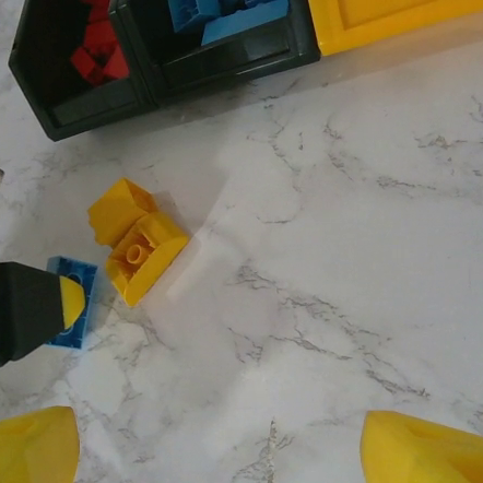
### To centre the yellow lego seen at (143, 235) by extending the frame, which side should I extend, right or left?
left

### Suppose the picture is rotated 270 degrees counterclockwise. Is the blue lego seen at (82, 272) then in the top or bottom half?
top

